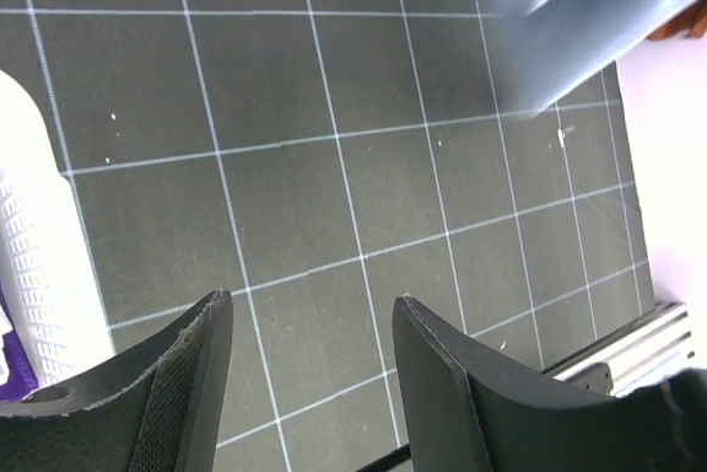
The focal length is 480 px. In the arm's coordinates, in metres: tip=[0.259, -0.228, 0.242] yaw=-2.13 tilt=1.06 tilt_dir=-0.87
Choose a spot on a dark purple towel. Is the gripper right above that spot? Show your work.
Dark purple towel: pixel (22, 381)
Spot straight below the gripper: (166, 301)
Offset right in the picture ≈ -0.086 m
Offset up in the picture ≈ -0.046 m
Picture right, in the arm's axes = (cos(yaw), sin(yaw)) = (cos(-2.13), sin(-2.13)) = (-0.531, -0.848)
Picture up, in the arm's axes = (-sin(yaw), cos(yaw)) = (0.848, -0.531)
Move = offset right * picture right + offset up * picture up = -0.086 * (-0.531, -0.848) + (-0.046) * (0.848, -0.531) = (0.007, 0.097) m
Goal = tip + move = (0.259, -0.228) + (0.007, 0.097) = (0.266, -0.131) m
Distance to move = sqrt(0.007^2 + 0.097^2) = 0.097 m
Lined up (within 0.02 m)? 0.097 >= 0.02, so no
